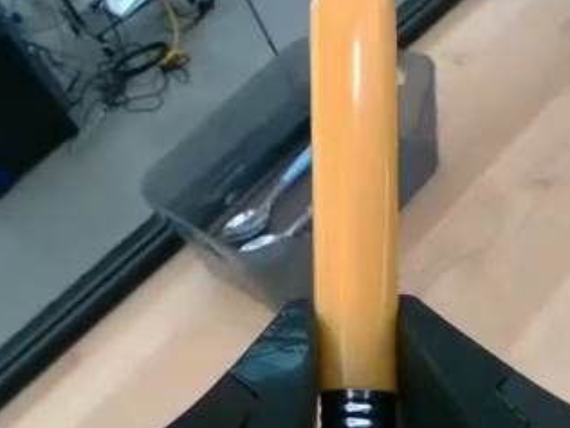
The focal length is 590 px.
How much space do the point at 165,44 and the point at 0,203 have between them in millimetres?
1021

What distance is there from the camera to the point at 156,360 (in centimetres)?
40.9

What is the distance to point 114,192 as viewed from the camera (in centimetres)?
206.7

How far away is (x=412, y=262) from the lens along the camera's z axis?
0.391 metres

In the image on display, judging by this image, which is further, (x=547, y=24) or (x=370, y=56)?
(x=547, y=24)

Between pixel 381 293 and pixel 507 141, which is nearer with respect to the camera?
pixel 381 293

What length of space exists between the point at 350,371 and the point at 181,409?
12.33 inches

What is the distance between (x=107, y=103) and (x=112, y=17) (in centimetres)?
54.1

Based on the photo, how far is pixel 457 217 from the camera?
404mm

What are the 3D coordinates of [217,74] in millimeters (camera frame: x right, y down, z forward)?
(-274, -560, 2377)

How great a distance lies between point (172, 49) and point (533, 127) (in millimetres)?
2407

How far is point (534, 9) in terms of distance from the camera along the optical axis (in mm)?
534

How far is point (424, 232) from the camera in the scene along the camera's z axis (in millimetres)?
406

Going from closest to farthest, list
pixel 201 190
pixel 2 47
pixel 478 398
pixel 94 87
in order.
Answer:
pixel 478 398 → pixel 201 190 → pixel 2 47 → pixel 94 87

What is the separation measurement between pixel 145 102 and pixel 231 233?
6.923 ft

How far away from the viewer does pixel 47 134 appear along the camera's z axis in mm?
2351

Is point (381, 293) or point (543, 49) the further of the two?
point (543, 49)

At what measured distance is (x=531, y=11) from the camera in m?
0.534

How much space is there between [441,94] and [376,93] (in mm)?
423

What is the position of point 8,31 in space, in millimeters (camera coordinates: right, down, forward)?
(-1007, -662, 2126)

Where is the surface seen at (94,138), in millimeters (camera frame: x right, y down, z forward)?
(-773, -307, 2379)

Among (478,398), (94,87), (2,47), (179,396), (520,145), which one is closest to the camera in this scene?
(478,398)

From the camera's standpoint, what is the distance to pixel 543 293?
344mm
